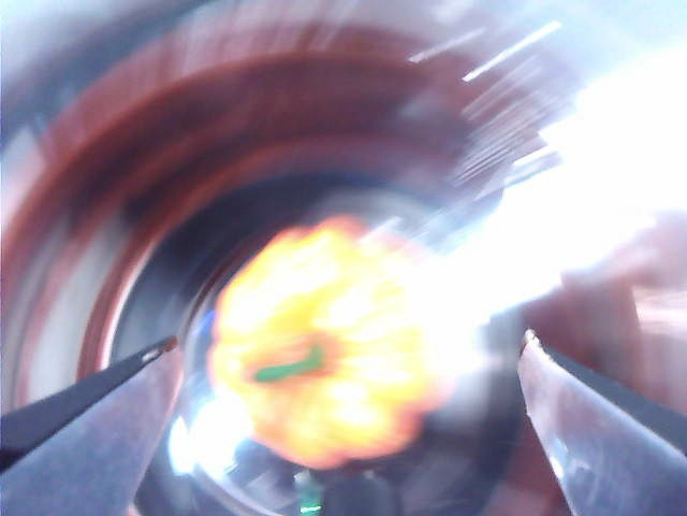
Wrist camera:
| depth at the orange pumpkin located at (323,367) (mm) | 149 |
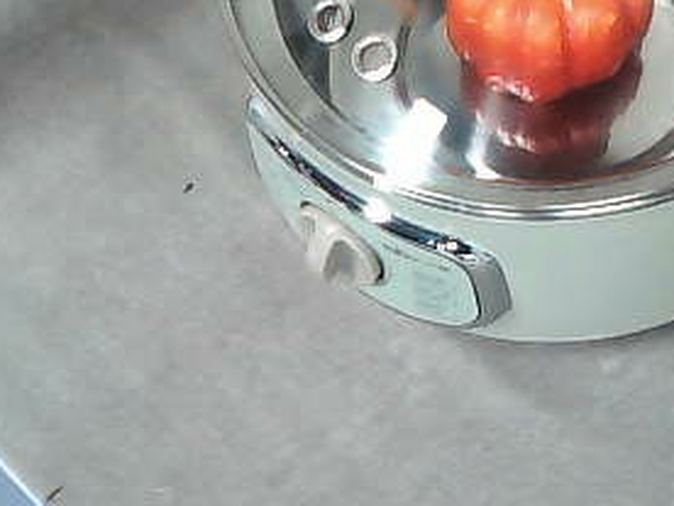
| depth at the pumpkin located at (550,1) (mm) | 413 |
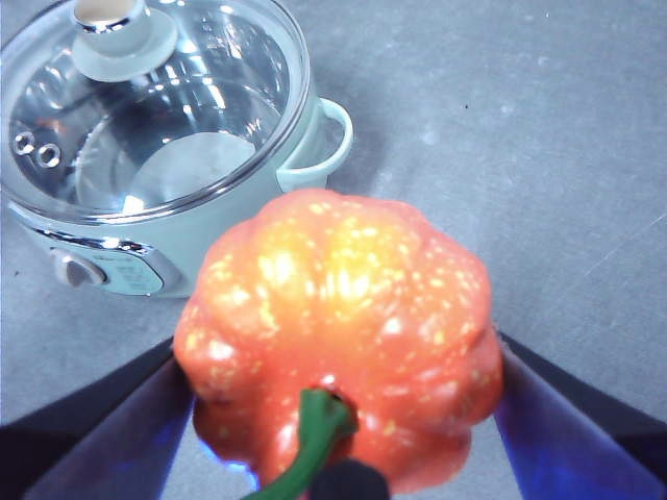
| depth at the orange pumpkin located at (344,303) (mm) | 94 |
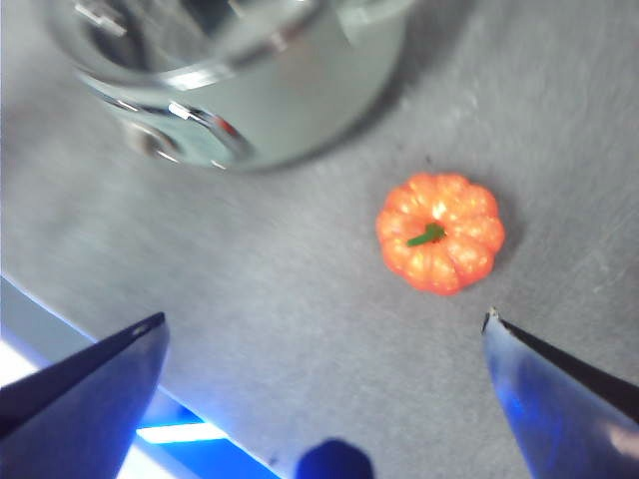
| depth at the point at (232,217) (mm) | 379 |
